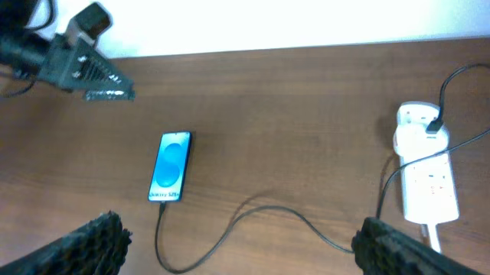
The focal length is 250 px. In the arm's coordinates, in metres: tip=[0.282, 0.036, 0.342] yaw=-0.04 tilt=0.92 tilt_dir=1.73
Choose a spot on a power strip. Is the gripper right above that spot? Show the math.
Power strip: at (427, 180)
Where the gripper would land: (298, 254)
Offset right in the picture ≈ 0.205 m
Offset up in the picture ≈ 0.102 m
Picture right, in the arm's axes = (cos(yaw), sin(yaw)) = (cos(-0.04), sin(-0.04)) = (0.999, -0.040)
Picture up, in the arm's axes = (-sin(yaw), cos(yaw)) = (0.040, 0.999)
Move = offset right × picture right + offset up × picture up = 0.205 × (0.999, -0.040) + 0.102 × (0.040, 0.999) = (0.209, 0.094) m
New position = tip + move = (0.282, 0.036) + (0.209, 0.094) = (0.491, 0.130) m
Distance to move = √(0.209² + 0.094²) = 0.229 m
Lined up (within 0.02 m)? 0.229 ≥ 0.02, so no
